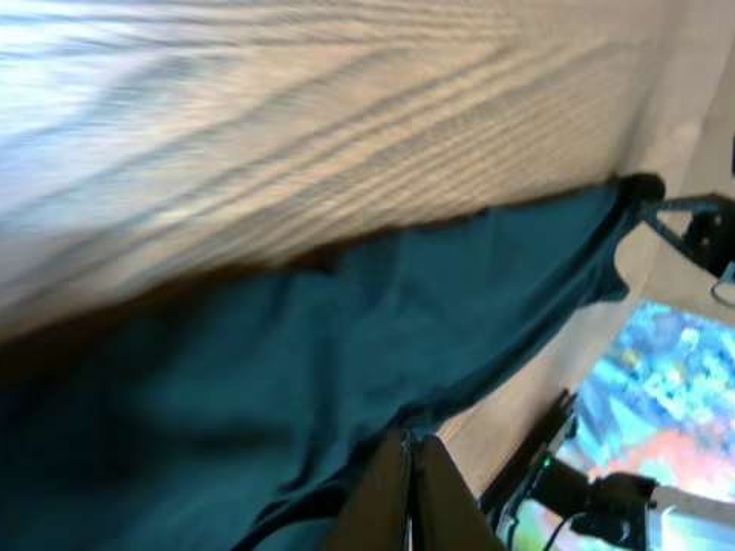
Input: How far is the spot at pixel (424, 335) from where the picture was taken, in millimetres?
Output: 264 mm
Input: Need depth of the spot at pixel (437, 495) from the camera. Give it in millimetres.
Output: 66 mm
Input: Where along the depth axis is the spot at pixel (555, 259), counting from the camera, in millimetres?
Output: 374 mm
